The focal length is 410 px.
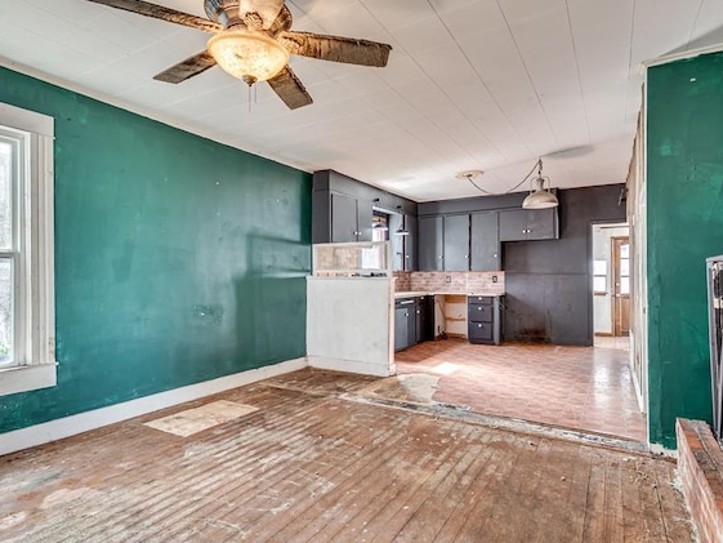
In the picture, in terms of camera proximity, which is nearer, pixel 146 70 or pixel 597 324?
pixel 146 70

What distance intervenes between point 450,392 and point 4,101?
4443 millimetres

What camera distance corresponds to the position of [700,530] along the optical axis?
182 centimetres

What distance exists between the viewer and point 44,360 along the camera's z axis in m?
3.03

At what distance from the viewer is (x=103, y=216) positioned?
3447 millimetres

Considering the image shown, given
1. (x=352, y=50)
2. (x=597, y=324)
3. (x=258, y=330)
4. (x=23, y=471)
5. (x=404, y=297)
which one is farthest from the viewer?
(x=597, y=324)

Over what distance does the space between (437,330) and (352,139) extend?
15.9ft

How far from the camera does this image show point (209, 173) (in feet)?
14.4

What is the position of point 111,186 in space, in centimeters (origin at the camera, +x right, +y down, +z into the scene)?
(-212, -72, 351)

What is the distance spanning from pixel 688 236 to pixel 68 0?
3.92 metres

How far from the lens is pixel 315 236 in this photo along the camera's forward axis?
18.7 ft

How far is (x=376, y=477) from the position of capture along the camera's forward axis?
8.14ft

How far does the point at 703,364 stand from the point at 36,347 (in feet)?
15.2

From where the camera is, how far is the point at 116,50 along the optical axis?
2.75 meters

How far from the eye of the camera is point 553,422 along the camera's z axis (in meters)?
3.35

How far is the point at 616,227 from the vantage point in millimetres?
7820

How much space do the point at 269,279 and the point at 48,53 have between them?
9.70 feet

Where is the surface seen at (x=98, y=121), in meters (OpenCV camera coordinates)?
(-2.18, -1.23, 3.45)

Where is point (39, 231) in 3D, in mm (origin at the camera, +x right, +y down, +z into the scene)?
(-2361, -289, 3032)

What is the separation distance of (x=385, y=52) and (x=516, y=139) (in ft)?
9.08

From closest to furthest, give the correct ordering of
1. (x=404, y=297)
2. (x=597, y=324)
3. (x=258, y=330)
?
(x=258, y=330)
(x=404, y=297)
(x=597, y=324)

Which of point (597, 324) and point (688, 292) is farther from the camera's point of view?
point (597, 324)

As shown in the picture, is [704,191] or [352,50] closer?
[352,50]
